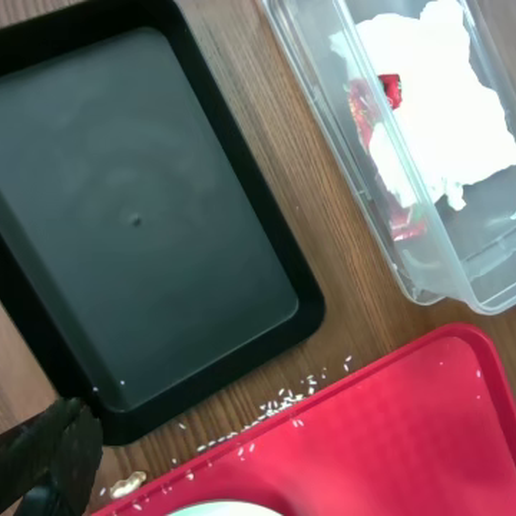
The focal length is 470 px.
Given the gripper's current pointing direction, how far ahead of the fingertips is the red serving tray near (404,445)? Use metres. 0.230 m.
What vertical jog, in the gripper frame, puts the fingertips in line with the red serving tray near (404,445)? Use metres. Down 0.261 m.
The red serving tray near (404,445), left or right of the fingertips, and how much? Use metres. Right 0.075 m.
